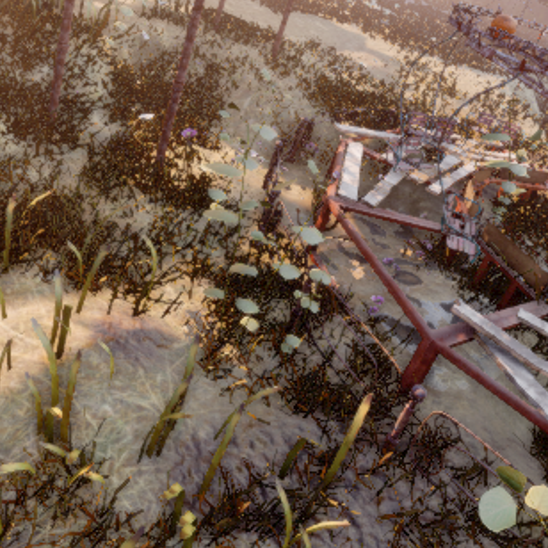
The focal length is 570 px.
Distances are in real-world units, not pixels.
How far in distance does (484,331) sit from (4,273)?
5852 mm

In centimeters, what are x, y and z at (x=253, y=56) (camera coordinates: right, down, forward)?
(-59, -633, 1561)

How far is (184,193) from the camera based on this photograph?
9639mm

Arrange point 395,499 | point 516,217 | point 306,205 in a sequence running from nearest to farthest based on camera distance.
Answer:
point 395,499 < point 306,205 < point 516,217

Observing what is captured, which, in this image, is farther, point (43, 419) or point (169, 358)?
point (169, 358)

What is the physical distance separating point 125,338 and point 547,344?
6101 millimetres

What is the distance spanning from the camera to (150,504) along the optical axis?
5.39 metres

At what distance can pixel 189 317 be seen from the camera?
776cm

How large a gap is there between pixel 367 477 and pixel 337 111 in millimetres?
9169

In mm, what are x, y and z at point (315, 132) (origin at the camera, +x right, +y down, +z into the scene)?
(1021, -3491, 13537)

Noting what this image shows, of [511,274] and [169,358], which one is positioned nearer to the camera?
[169,358]

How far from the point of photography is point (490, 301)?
31.6 feet

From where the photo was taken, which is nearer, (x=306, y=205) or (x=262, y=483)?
(x=262, y=483)

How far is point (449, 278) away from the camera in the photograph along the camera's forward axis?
10.2 m

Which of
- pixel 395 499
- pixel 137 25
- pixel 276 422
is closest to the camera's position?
pixel 395 499

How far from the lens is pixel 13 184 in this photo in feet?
28.9

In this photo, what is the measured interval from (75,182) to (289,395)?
15.2 ft

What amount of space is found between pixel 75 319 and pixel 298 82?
32.9 feet

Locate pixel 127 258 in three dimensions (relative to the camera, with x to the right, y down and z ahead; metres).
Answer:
(-1.95, -0.24, 7.61)

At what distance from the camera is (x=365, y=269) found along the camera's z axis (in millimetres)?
10179

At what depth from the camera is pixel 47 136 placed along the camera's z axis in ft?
31.5

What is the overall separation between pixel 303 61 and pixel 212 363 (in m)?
11.6

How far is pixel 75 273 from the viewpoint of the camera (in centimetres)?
724
